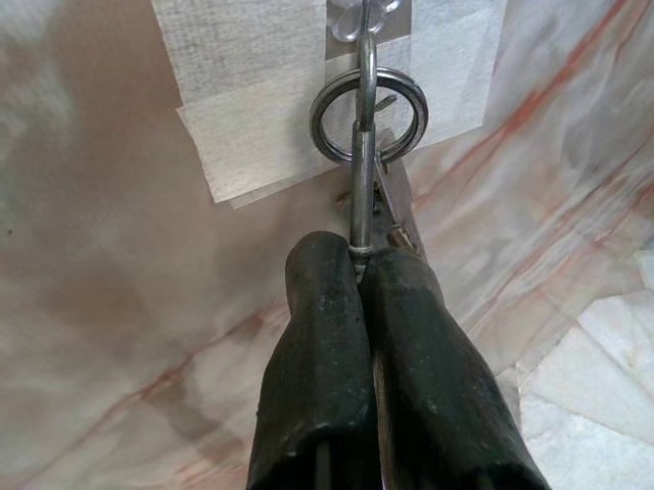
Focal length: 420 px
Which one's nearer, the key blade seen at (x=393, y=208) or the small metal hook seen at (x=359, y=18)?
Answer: The small metal hook, I think.
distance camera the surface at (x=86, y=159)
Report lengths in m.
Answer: Somewhere near 0.086 meters.
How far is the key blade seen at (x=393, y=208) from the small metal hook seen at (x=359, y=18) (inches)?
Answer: Around 2.1 inches.
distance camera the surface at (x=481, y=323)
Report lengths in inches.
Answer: Depth: 15.0 inches.
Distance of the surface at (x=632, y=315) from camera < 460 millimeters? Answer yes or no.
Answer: no
